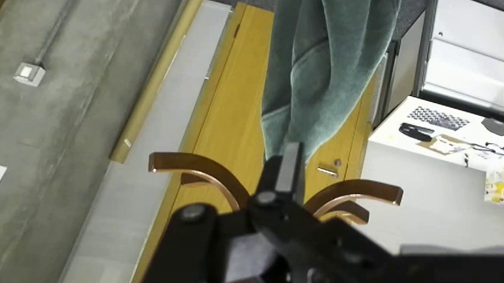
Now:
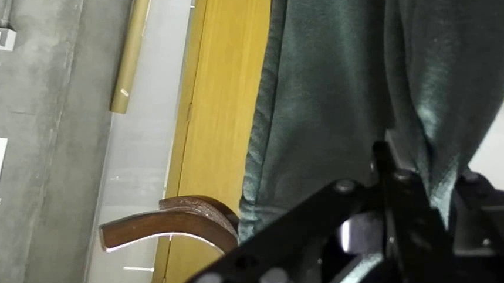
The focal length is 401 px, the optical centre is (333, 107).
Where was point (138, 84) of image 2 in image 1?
[142, 137]
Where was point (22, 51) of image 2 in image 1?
[46, 88]
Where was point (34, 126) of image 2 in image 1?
[37, 159]
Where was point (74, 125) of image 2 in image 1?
[73, 165]
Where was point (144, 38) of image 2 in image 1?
[157, 95]
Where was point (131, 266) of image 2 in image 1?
out of view
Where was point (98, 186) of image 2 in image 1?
[78, 232]
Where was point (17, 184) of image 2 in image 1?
[3, 214]
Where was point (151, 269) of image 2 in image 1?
out of view
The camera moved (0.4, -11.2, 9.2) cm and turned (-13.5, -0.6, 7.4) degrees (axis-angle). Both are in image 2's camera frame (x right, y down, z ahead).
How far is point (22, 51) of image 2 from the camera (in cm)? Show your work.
In image 1: (46, 88)
Lens distortion: small
With the camera's turn undone = (46, 88) rotated by (13.5, 0.6, -7.4) degrees = (38, 30)
Shift in y = 30 - 51 = -21 px
Pixels from centre = 30 - 107 = -77 px
Depth = (focal length * move down - pixels from centre * move ahead) / shift = (401 * (-11.2) - (-77) * 9.2) / (-21) = (-4491.2 - (-708.4)) / (-21) = -3782.8 / (-21) = 180.1 cm
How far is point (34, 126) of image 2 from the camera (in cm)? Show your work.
In image 1: (37, 159)
Lens distortion: small
With the camera's turn undone = (37, 159) rotated by (13.5, 0.6, -7.4) degrees = (50, 101)
Shift in y = 101 - 126 = -25 px
Pixels from centre = 101 - 107 = -6 px
Depth = (focal length * move down - pixels from centre * move ahead) / shift = (401 * (-11.2) - (-6) * 9.2) / (-25) = (-4491.2 - (-55.2)) / (-25) = -4436 / (-25) = 177.4 cm
